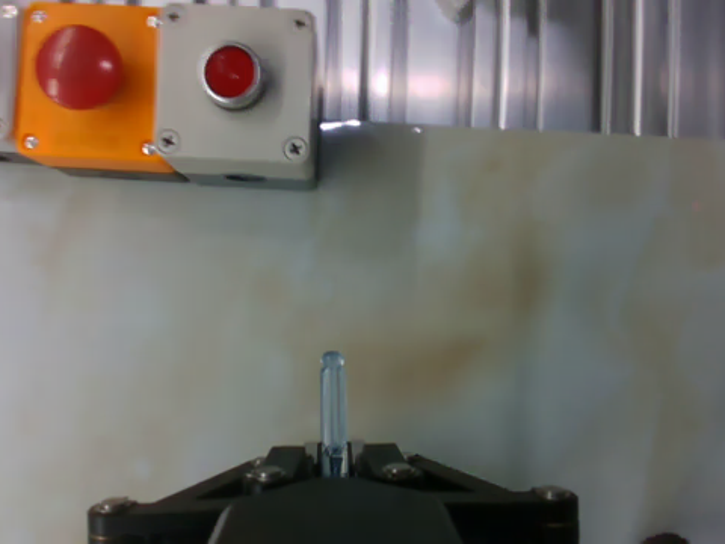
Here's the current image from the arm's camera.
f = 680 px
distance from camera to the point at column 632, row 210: 0.408 m
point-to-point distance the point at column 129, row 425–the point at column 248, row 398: 0.072 m
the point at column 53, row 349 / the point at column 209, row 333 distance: 0.092 m
